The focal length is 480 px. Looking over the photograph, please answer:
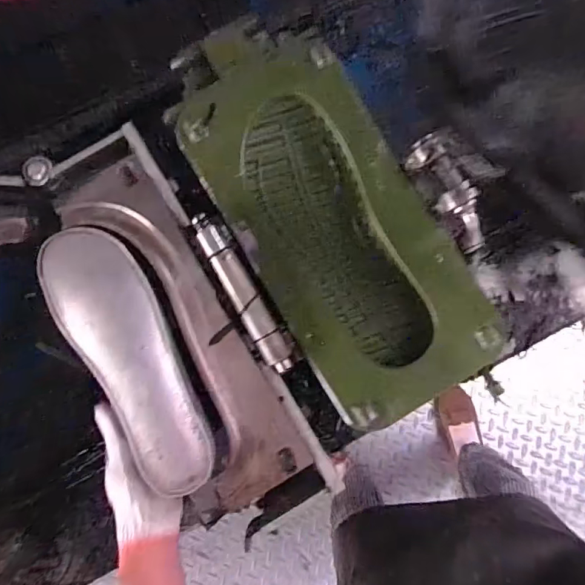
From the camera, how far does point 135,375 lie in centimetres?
42.4

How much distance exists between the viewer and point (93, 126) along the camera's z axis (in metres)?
0.593

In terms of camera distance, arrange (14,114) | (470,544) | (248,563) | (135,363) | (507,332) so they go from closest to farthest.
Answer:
(135,363) → (14,114) → (507,332) → (470,544) → (248,563)

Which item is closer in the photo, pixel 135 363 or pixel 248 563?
pixel 135 363

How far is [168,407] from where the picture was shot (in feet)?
1.398

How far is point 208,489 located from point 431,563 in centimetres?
30.9

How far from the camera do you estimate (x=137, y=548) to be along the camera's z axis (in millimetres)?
444

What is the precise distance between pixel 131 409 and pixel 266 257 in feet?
0.592

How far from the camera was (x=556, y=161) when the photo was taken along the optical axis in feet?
0.972

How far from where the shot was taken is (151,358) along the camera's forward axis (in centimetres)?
42.6

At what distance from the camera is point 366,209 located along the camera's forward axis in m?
0.458

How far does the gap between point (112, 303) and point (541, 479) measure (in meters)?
1.171

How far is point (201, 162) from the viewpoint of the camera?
43.8 centimetres

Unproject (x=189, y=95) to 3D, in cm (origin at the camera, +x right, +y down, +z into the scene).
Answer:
(-9.8, -18.9, 43.8)

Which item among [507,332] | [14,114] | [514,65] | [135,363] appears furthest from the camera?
[507,332]

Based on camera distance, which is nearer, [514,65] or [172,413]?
[514,65]

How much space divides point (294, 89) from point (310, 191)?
0.098 meters

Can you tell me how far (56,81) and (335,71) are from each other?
1.132 feet

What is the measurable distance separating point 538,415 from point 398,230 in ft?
3.221

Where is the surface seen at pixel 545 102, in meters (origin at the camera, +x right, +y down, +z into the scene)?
(0.158, -0.121, 0.290)

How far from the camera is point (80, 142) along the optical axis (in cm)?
58.4

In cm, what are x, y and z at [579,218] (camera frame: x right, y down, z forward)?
(17.5, -4.7, 28.9)

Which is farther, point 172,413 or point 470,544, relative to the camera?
point 470,544
